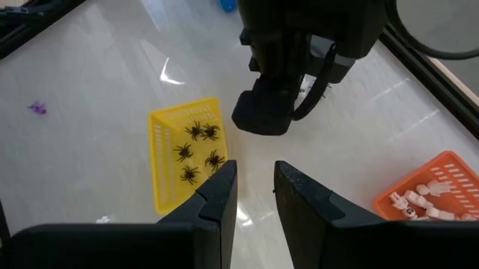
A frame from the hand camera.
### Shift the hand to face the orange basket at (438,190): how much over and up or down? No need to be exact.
right: 10 inches, down: 5 inches

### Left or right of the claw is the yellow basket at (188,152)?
left

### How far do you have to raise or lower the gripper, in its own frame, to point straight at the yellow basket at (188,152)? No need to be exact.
down: 4 inches

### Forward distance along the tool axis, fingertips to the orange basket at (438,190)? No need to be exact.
roughly 7 inches

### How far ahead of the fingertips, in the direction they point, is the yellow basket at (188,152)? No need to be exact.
roughly 11 inches

